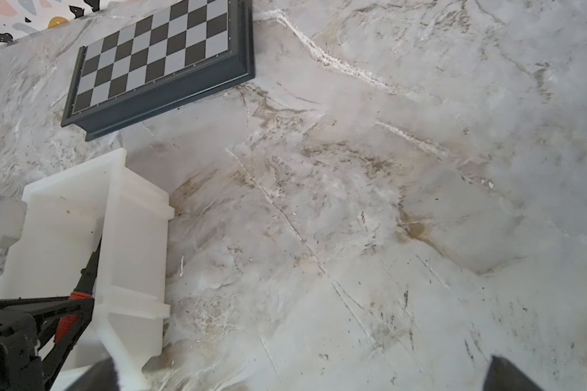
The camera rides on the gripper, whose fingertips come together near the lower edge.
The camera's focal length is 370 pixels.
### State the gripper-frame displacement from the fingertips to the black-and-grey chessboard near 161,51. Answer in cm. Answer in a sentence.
Move 15.9 centimetres to the left, 0.6 centimetres up and 38.7 centimetres forward.

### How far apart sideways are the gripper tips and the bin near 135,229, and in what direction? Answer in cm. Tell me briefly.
Probably 13.9 centimetres to the left.

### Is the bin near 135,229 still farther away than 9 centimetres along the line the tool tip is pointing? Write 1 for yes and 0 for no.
1

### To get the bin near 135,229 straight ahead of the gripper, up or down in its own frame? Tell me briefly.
Shift down.

